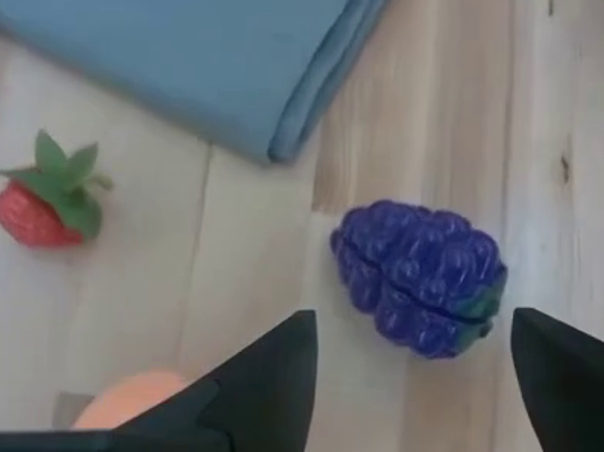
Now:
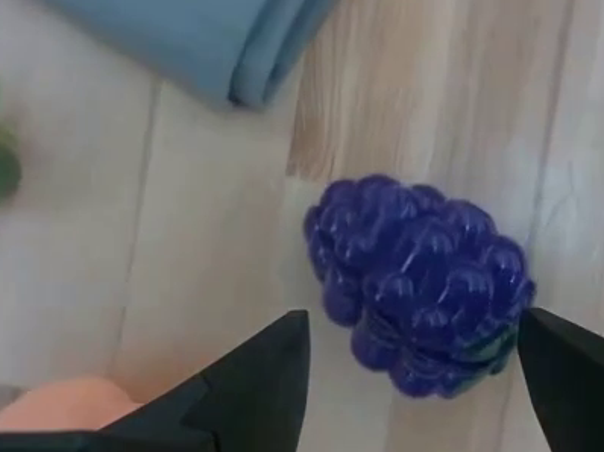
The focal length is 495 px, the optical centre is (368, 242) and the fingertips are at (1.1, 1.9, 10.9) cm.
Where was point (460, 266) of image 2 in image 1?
[451, 248]
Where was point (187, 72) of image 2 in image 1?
[235, 137]
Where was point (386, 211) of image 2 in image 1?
[394, 218]
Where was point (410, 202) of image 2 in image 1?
[410, 212]
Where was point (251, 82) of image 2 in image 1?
[284, 142]
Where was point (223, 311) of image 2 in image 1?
[264, 317]
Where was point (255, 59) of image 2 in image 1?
[288, 126]
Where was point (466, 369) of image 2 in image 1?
[463, 322]
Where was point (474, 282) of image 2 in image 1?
[461, 258]
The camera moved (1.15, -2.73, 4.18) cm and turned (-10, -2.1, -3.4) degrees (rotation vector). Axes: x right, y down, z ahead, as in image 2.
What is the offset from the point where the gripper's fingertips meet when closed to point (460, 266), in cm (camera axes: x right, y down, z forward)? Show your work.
In image 1: (451, 248)
Lens distortion: small
With the camera's turn undone = (451, 248) rotated by (10, 2.1, 3.4) degrees = (473, 166)
Disparity in y = 166 − 266 = -100 px
Pixels from centre = 166 − 242 = -76 px
Depth = (focal length × move down − pixels from centre × move ahead) ÷ disparity = (495 × (-2.73) − (-76) × 4.18) ÷ (-100) = (-1351.35 − (-317.68)) ÷ (-100) = -1033.67 ÷ (-100) = 10.3 cm
Right of the camera = (x − centre x) × depth ÷ focal length = (460 − 368) × 10.3 ÷ 495 = 1.9 cm
Down from the camera = (y − centre y) × depth ÷ focal length = (266 − 242) × 10.3 ÷ 495 = 0.5 cm
From the fingertips = (right, down, depth) − fingertips = (1.9, 0.5, 10.3) − (1.1, 1.9, 10.9) = (0.8, -1.4, -0.6) cm
Between the fingers? maybe
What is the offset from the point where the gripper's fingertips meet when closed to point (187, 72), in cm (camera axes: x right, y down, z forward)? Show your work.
In image 1: (235, 137)
Lens distortion: small
With the camera's turn undone = (235, 137) rotated by (10, 2.1, 3.4) degrees = (257, 36)
Disparity in x = 257 − 187 = 70 px
Pixels from centre = 257 − 368 = -111 px
Depth = (focal length × move right − pixels from centre × move ahead) ÷ disparity = (495 × 1.15 − (-111) × 4.18) ÷ 70 = (569.25 − (-463.98)) ÷ 70 = 1033.23 ÷ 70 = 14.8 cm
Right of the camera = (x − centre x) × depth ÷ focal length = (187 − 368) × 14.8 ÷ 495 = -5.4 cm
Down from the camera = (y − centre y) × depth ÷ focal length = (72 − 242) × 14.8 ÷ 495 = -5.1 cm
From the fingertips = (right, down, depth) − fingertips = (-5.4, -5.1, 14.8) − (1.1, 1.9, 10.9) = (-6.5, -7.0, 3.9) cm
Between the fingers? no
